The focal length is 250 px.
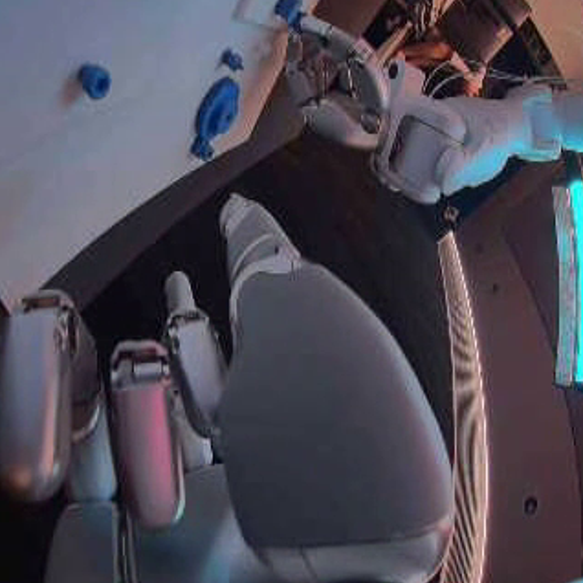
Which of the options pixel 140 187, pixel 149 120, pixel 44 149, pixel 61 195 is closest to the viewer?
pixel 44 149

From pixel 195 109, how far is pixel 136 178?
0.254 feet

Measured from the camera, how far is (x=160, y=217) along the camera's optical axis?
0.961ft

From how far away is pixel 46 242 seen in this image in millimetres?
118

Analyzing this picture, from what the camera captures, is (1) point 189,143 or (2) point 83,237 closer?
(2) point 83,237

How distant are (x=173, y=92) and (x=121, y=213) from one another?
4.07 inches

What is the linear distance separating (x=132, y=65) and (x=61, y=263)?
5.37 inches

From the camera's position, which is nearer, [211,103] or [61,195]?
[61,195]

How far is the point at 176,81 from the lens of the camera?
6.12 inches

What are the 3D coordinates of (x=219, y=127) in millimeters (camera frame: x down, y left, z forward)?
(-142, 73, 237)

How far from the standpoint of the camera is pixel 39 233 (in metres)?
0.108

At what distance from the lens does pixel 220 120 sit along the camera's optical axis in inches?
9.16

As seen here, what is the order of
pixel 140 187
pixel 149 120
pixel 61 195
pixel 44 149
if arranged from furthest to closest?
pixel 140 187 > pixel 149 120 > pixel 61 195 > pixel 44 149

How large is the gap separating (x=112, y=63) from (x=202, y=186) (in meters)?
0.273

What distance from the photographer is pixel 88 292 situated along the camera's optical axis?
0.220 meters

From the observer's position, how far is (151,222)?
27.7cm

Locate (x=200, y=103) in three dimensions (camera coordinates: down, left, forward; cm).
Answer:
(-14.8, 8.2, 20.5)

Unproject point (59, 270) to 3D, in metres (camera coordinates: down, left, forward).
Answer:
(-0.019, 0.198, 0.153)

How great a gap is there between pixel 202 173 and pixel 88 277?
7.70 inches

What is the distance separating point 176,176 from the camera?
0.257m

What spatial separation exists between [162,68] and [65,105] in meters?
0.075

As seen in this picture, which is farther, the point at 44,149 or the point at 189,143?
the point at 189,143

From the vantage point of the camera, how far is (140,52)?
0.106 metres
